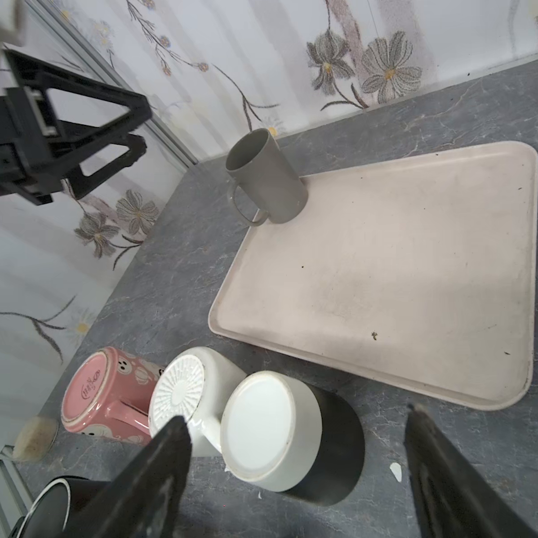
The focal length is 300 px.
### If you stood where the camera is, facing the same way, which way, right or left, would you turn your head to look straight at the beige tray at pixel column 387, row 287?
right

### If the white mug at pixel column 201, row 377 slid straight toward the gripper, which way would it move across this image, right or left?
right

